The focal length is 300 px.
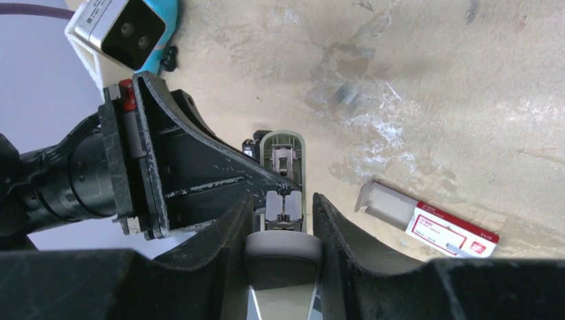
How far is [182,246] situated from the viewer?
0.083 m

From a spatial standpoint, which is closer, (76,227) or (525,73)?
(525,73)

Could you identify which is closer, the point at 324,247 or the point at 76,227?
the point at 324,247

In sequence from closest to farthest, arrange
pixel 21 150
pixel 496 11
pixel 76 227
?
pixel 496 11
pixel 21 150
pixel 76 227

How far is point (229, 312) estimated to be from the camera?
0.083m

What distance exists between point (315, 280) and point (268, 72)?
0.250 m

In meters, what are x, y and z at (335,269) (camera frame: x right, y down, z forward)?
(0.016, 0.032, 0.088)

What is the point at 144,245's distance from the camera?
777mm

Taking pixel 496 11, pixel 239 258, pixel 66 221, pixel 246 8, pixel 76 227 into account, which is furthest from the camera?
pixel 76 227

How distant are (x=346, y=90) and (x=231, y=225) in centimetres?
20.5

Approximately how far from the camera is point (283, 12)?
270 mm

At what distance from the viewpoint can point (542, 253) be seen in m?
0.233

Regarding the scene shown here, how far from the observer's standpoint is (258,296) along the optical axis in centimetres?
12.2

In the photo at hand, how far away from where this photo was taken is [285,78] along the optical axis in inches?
12.06

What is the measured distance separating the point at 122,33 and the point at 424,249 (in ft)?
1.066

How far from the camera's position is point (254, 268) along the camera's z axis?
0.347 ft

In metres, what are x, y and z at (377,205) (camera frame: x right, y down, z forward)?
(0.095, 0.046, 0.300)

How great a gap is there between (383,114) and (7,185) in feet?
0.892

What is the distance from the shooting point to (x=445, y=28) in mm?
200

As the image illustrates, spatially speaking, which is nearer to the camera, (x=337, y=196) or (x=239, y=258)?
(x=239, y=258)

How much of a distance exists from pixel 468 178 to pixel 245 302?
0.212 m

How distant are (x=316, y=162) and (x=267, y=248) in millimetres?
246

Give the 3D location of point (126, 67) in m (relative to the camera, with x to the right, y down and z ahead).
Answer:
(-0.108, -0.064, 0.209)
